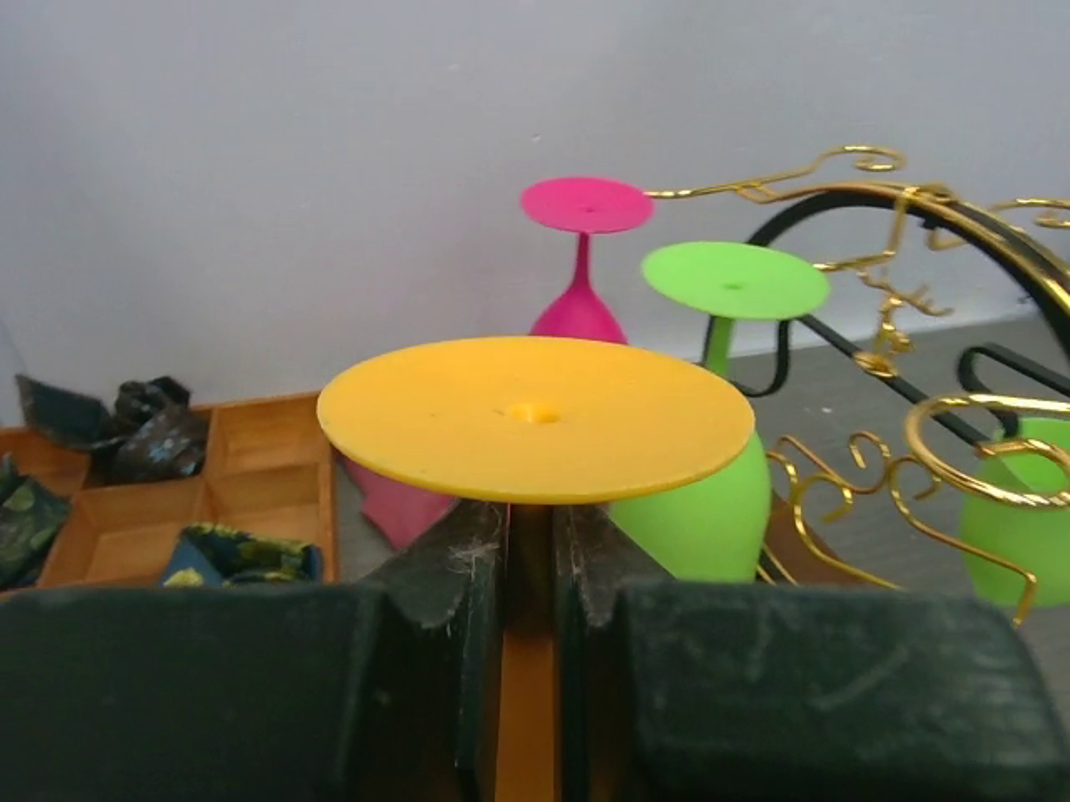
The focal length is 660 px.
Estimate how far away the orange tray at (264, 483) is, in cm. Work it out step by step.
Physical size ≈ 17.8 cm
Edge pixels: (71, 515), (332, 486)
Size in pixels = √((332 - 71)² + (515 - 486)²) = 263 px
Depth = focal length · physical size / size in pixels = 660 · 17.8 / 263 = 44.7 cm
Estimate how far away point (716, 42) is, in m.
0.538
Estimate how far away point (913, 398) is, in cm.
32.2
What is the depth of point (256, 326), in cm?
57.4
